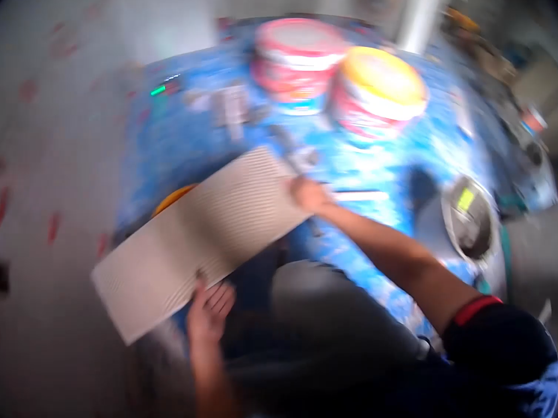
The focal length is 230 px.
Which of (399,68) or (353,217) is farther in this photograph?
(399,68)

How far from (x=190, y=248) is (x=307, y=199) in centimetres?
27.8

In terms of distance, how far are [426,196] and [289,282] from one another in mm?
816

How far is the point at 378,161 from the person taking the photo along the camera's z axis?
2.847 feet

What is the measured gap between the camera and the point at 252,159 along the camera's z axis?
1.782ft

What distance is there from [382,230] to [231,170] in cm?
35.6

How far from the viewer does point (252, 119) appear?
0.816 meters

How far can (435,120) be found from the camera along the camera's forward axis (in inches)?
39.27

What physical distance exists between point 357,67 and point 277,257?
668 mm

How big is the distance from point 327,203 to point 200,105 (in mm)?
728

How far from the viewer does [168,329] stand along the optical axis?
0.630 m

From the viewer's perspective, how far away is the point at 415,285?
30.5 cm

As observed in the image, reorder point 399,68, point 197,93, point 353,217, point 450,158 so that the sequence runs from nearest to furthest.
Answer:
point 353,217 → point 399,68 → point 197,93 → point 450,158

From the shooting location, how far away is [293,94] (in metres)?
0.834

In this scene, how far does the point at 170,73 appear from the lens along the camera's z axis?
0.886 m

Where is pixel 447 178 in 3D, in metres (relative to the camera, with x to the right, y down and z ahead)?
(0.884, -0.163, 0.943)

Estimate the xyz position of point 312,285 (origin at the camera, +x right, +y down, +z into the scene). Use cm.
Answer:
(5.5, 12.5, 35.6)

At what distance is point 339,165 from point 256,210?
0.494m

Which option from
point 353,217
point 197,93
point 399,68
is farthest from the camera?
point 197,93

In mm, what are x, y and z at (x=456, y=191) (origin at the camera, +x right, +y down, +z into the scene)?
(618, -63, 613)

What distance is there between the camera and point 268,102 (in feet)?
3.018
